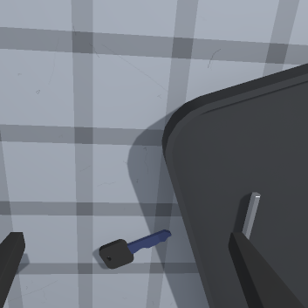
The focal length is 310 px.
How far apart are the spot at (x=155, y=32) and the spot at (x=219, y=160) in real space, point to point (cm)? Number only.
9.0
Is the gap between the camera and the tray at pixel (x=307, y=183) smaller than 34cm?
Yes.
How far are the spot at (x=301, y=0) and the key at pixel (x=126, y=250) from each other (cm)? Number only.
19.4
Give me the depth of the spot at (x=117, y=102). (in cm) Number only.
18.1
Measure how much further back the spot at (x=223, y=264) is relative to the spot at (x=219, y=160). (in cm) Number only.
4.3
